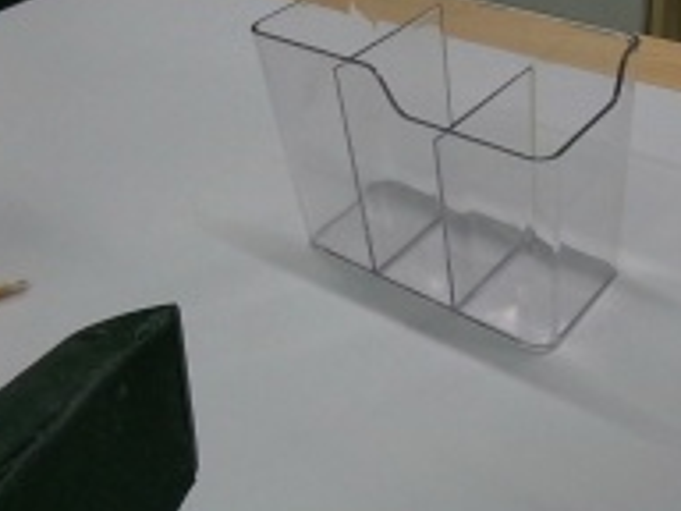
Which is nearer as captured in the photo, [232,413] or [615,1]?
[232,413]

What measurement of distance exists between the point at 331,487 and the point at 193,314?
0.11m

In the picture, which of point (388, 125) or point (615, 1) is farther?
point (615, 1)

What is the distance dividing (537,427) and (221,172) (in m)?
0.23

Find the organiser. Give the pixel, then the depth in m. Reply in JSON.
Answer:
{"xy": [448, 154], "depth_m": 0.248}

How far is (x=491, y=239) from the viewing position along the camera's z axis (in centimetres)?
25.9

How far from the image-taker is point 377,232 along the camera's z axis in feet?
1.00

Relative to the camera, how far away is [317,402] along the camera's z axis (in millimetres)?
279

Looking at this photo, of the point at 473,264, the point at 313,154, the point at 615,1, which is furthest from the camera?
the point at 615,1

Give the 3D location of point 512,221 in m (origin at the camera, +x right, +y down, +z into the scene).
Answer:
(0.056, -0.011, 0.247)

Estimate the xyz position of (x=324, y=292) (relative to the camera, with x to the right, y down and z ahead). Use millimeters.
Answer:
(-5, 16, 324)

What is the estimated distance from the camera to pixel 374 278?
32.6 centimetres

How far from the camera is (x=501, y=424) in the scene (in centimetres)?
25.6

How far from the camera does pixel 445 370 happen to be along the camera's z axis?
27.9 cm

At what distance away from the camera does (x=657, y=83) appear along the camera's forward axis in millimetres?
445

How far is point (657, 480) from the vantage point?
0.743 ft

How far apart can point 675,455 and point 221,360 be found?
0.17m

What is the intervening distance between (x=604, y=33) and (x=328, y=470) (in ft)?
0.56
